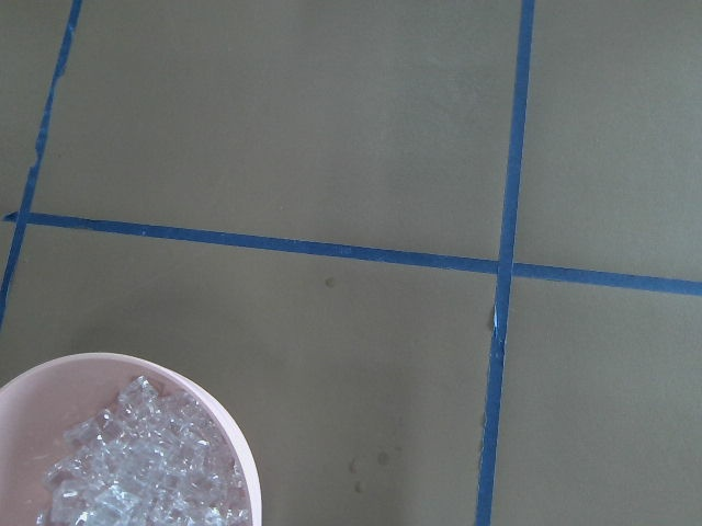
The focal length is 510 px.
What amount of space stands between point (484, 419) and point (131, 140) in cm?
36.6

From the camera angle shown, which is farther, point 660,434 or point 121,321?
point 121,321

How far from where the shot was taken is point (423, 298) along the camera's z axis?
1.259ft

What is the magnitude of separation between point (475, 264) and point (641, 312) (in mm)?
121

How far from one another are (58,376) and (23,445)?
0.073m

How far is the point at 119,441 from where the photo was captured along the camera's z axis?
0.345m

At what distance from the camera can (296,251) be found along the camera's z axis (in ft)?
1.320

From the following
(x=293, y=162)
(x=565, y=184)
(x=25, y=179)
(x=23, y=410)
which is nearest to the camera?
(x=23, y=410)

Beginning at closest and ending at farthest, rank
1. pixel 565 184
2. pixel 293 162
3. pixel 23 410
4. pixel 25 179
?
pixel 23 410
pixel 565 184
pixel 293 162
pixel 25 179

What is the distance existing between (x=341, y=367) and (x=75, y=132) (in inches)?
12.28

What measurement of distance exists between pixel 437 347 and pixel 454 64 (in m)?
0.229

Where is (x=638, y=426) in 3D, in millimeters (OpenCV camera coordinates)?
(199, 115, 351)

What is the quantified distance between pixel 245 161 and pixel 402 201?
0.442 ft

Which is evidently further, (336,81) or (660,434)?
(336,81)

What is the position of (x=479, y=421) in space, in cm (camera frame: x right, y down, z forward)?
(9.1, 11.5, 36.4)

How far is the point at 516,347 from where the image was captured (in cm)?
37.0

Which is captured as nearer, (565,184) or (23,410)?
(23,410)

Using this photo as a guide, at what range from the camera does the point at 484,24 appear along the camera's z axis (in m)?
0.416

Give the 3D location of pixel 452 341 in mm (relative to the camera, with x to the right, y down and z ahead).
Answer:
(74, 59, 376)

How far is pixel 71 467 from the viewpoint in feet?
1.148

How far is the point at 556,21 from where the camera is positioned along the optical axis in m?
0.408

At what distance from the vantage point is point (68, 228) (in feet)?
1.412

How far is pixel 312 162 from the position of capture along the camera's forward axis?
41.3 cm
